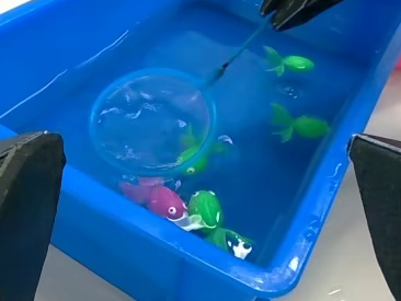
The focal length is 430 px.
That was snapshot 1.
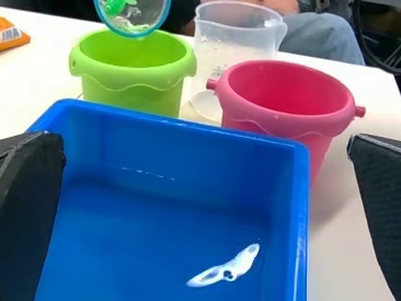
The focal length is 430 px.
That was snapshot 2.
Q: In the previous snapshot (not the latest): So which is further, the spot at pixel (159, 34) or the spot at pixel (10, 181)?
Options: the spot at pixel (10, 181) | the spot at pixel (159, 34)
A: the spot at pixel (159, 34)
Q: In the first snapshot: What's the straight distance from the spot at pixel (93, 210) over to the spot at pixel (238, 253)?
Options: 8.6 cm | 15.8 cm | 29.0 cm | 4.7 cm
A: 8.6 cm
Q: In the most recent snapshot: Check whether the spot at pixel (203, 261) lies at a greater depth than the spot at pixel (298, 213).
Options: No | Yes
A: Yes
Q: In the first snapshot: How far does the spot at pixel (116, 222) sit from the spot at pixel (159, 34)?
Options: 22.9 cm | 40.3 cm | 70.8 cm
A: 22.9 cm
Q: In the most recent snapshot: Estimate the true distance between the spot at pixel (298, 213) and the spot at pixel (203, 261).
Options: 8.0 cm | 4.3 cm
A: 8.0 cm
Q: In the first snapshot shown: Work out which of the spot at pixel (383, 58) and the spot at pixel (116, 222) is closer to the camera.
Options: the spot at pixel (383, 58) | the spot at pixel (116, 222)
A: the spot at pixel (116, 222)
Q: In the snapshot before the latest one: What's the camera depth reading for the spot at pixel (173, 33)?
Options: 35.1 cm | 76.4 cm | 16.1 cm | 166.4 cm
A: 35.1 cm
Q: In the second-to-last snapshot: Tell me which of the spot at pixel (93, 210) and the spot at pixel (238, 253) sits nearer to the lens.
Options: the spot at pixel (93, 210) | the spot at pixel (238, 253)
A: the spot at pixel (93, 210)
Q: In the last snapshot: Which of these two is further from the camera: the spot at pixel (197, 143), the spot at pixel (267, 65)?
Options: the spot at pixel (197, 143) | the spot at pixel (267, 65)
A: the spot at pixel (267, 65)
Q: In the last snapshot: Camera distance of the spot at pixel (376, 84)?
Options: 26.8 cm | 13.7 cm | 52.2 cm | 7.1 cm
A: 52.2 cm
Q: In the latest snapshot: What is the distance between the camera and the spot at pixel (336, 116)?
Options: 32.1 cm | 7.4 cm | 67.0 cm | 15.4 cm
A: 32.1 cm
